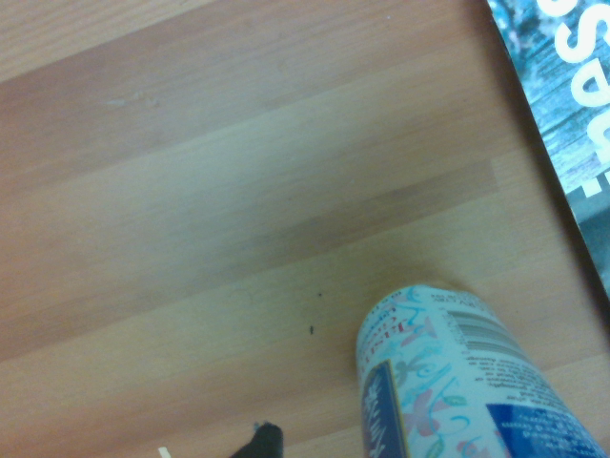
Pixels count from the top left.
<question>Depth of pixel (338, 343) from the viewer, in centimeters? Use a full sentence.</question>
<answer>Pixel (338, 343) is at a depth of 22.9cm.</answer>
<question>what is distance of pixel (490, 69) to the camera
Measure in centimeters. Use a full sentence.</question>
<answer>The depth of pixel (490, 69) is 21.0cm.</answer>
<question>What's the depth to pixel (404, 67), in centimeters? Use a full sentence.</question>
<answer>Along the camera's viewing axis, pixel (404, 67) is 21.1cm out.</answer>
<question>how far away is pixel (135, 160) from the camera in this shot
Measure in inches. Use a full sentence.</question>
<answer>Relative to the camera, pixel (135, 160) sits at a depth of 8.7in.</answer>
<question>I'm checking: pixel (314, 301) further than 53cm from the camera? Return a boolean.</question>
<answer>False</answer>
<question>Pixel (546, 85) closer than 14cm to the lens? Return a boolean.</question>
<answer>False</answer>
